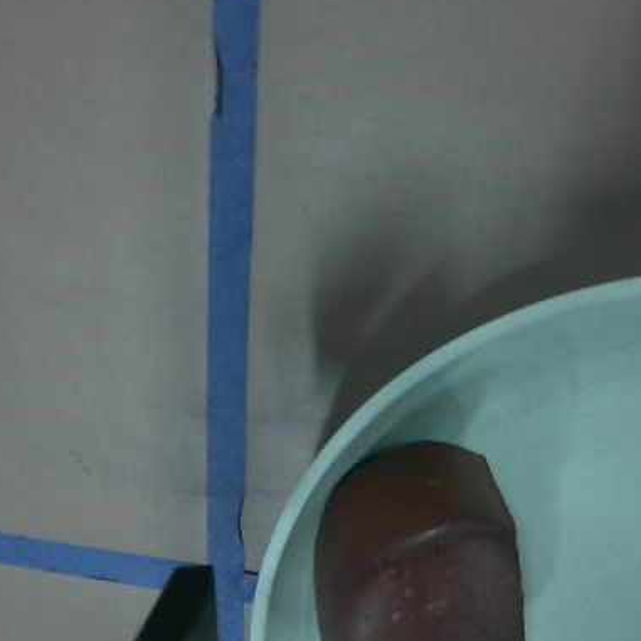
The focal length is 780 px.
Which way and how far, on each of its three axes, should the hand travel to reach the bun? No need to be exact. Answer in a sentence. The fingertips will meet the bun after a gripper-frame move of 5 mm to the left, 10 mm up and 14 mm back.
